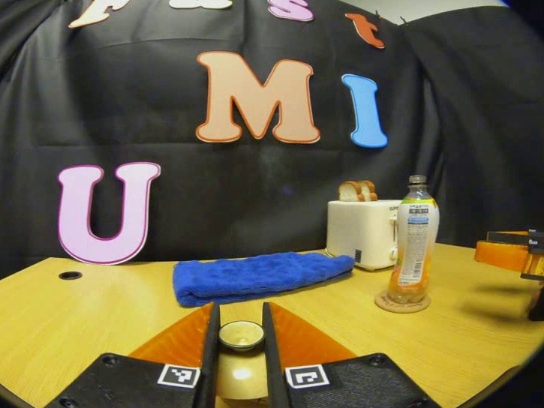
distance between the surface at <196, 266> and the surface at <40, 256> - 0.462 metres
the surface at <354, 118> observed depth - 0.721 metres
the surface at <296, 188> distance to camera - 0.679 metres
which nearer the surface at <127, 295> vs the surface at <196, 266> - the surface at <127, 295>
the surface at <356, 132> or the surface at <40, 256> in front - the surface at <40, 256>
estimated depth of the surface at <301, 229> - 0.685 metres
